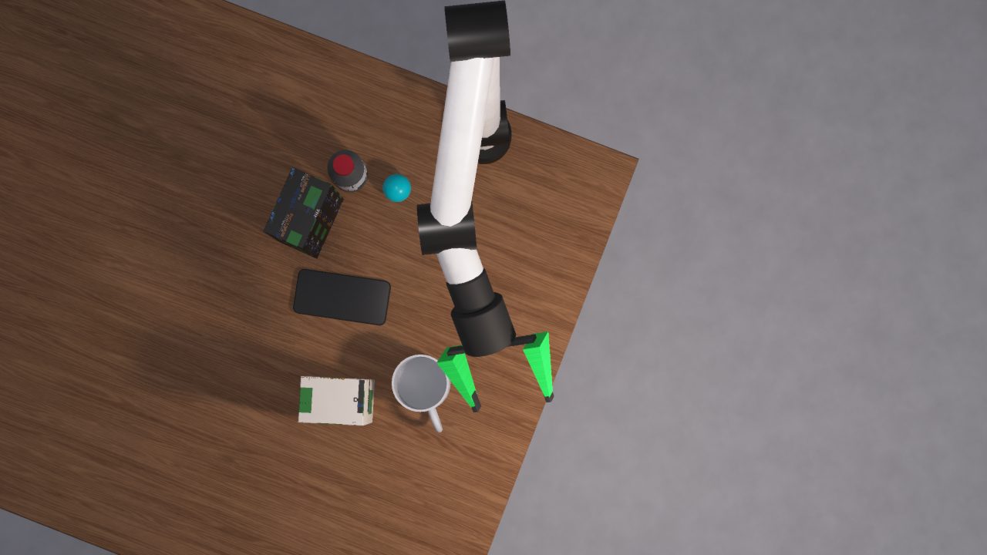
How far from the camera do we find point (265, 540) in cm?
232.7

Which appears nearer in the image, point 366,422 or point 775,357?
point 366,422

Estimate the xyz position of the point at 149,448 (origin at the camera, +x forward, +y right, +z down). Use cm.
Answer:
(233.7, -52.4, 26.0)

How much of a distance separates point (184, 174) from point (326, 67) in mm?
274

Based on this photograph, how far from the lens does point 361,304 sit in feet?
7.687

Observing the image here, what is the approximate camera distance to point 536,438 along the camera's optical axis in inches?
122.11

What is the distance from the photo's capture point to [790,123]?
314.4cm

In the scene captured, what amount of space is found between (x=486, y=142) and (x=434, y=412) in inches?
15.86

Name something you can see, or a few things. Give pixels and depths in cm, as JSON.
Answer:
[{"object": "ball", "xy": [396, 187], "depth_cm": 232.0}]

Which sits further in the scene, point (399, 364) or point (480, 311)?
point (399, 364)

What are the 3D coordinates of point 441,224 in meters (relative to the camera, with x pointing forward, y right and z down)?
(1.931, -0.065, -0.066)

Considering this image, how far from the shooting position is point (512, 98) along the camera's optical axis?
3.148 m

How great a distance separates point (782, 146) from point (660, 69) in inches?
11.60

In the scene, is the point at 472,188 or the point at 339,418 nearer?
the point at 472,188

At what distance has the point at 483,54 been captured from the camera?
5.804ft

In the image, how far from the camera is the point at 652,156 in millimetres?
3140

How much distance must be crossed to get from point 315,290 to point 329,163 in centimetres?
20.1

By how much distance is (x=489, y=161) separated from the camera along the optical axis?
7.670 ft
